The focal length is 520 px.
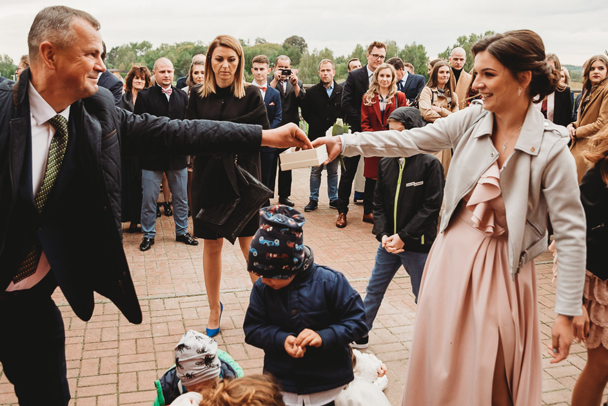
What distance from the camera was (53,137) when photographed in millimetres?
2208

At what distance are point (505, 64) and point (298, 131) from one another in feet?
3.52

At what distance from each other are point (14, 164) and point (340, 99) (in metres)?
7.44

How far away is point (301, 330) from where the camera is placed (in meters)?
2.70

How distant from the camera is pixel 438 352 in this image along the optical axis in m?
2.57

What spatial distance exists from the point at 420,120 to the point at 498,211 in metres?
2.29

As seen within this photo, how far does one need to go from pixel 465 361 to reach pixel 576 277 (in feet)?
2.08

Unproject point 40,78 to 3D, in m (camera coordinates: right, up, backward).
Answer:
(-1.11, 0.52, -2.11)

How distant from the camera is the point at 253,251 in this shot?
2.61 m

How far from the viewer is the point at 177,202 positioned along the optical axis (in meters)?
7.10

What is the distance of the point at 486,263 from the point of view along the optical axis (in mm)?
2460

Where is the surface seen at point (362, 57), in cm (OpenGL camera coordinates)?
(293, 731, -2606)

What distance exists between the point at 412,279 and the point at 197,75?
5.12 m

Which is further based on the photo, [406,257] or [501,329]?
[406,257]

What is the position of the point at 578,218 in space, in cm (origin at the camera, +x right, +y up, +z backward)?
(116, -6, -229)

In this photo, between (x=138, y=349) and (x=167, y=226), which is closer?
(x=138, y=349)

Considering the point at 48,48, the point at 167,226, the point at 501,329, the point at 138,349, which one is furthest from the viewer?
the point at 167,226

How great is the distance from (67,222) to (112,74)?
4605 mm

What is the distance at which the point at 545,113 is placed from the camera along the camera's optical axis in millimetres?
7504

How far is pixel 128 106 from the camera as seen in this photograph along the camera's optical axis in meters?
7.09

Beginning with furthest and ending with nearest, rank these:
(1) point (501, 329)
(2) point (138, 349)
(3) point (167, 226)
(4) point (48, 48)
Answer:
(3) point (167, 226), (2) point (138, 349), (1) point (501, 329), (4) point (48, 48)

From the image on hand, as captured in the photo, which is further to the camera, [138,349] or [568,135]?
[138,349]

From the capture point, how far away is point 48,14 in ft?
6.71
